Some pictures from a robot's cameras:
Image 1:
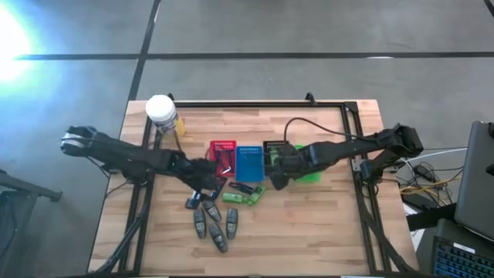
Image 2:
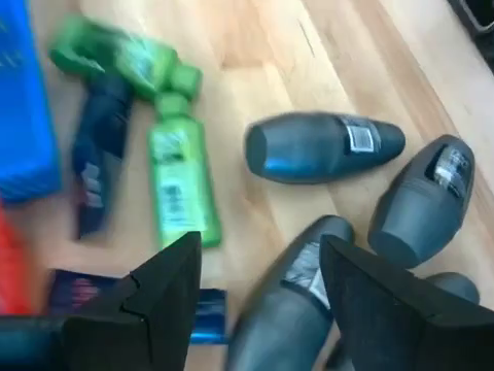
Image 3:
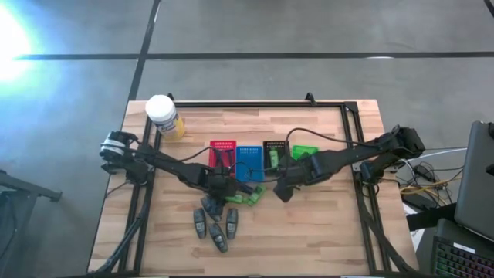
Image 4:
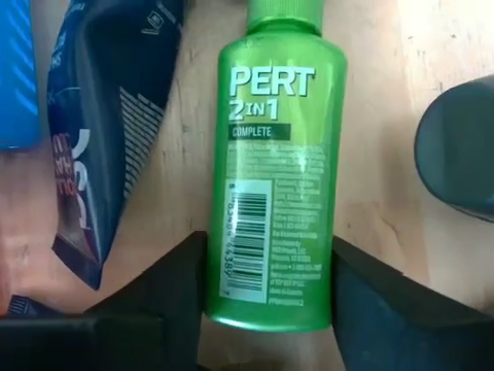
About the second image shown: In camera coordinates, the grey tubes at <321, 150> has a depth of 19.8 cm.
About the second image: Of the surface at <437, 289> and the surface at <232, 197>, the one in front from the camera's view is the surface at <437, 289>.
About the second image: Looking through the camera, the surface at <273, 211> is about 22.1 cm away.
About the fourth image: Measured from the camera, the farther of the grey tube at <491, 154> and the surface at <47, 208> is the surface at <47, 208>.
